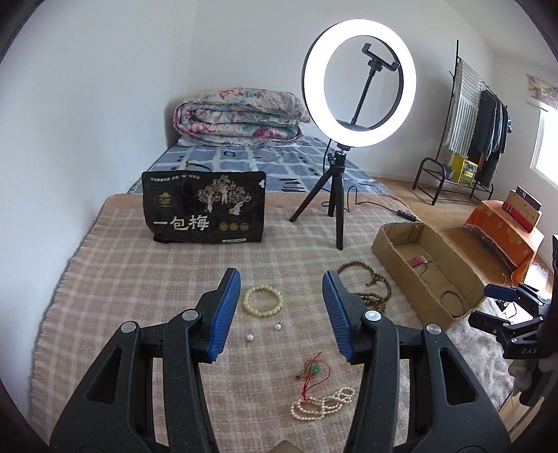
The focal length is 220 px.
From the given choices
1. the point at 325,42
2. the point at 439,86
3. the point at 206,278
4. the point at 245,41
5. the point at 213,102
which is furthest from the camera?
the point at 439,86

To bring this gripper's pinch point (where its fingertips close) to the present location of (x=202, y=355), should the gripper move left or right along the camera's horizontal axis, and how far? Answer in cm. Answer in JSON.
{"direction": "left", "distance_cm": 2.8}

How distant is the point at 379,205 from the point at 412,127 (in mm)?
1717

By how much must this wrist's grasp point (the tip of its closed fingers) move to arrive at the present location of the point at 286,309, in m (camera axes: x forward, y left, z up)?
(0.176, -0.011, -0.102)

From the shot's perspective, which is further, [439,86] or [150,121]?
[439,86]

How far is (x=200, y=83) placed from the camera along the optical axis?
1.228 m

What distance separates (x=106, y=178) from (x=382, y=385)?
675 millimetres

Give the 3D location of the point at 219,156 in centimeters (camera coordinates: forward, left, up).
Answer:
(91.3, 26.9, 28.3)

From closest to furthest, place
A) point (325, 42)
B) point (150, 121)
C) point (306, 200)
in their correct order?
point (325, 42), point (306, 200), point (150, 121)

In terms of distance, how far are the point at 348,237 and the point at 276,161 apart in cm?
58.4

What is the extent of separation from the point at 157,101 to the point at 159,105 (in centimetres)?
2.8

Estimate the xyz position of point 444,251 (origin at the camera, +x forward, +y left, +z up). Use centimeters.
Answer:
(39.3, -38.8, -7.4)

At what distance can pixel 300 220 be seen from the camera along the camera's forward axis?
525 millimetres

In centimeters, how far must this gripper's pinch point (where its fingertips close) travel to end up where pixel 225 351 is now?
18.5

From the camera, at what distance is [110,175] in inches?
18.61

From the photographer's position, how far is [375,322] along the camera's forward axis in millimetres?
71

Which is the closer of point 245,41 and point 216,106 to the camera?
point 216,106

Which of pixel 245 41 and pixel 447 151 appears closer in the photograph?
pixel 245 41

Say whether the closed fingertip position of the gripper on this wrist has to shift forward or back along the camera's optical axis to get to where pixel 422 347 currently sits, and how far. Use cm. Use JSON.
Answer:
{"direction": "back", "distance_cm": 7.4}

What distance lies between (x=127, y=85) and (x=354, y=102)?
165.7cm

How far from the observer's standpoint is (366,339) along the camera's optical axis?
0.067m

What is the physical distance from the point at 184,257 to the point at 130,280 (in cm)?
11.4

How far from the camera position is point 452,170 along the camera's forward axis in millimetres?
1584

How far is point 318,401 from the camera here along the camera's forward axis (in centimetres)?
18.5

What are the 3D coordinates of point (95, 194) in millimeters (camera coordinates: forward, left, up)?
(399, 472, 64)

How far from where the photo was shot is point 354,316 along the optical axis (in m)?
0.077

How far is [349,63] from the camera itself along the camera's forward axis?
132.7cm
